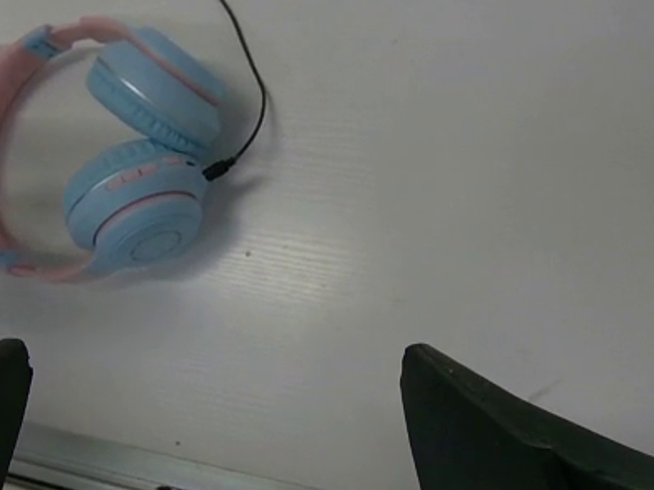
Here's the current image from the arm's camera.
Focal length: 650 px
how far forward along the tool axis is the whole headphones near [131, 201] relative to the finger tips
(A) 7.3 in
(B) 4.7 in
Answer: (A) 7.3 in
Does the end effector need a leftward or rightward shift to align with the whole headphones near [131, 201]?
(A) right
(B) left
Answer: (B) left
